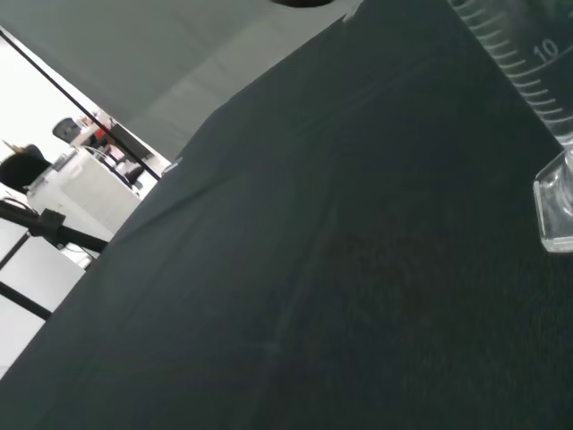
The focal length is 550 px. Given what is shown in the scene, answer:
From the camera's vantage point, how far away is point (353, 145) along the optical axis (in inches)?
15.89

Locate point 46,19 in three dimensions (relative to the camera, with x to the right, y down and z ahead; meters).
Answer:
(-0.873, -0.708, 1.985)

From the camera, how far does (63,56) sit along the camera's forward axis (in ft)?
6.850

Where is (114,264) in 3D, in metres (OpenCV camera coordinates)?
(-0.206, 0.058, 0.646)

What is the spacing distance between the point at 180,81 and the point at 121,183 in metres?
0.808

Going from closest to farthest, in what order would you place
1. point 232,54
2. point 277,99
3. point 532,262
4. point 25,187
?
point 532,262
point 277,99
point 232,54
point 25,187

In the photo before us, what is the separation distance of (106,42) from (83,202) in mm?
837

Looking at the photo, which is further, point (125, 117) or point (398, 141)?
point (125, 117)

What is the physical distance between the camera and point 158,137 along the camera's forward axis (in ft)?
7.568

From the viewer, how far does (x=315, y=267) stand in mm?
310

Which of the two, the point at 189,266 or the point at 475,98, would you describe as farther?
the point at 189,266

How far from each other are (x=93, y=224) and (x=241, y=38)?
1.201 metres

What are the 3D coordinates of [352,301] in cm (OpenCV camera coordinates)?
(3.0, 4.1, 26.2)

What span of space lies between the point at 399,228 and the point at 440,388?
0.339 ft

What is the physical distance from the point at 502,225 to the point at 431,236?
36mm

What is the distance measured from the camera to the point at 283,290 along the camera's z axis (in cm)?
31.7

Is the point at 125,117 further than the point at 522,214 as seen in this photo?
Yes

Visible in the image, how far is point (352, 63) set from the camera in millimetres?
566

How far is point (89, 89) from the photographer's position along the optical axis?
7.145 ft

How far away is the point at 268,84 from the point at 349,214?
19.86 inches

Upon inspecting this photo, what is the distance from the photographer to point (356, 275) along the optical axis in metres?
0.276

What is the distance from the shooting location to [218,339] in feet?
1.080

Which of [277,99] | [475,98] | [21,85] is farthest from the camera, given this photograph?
[21,85]
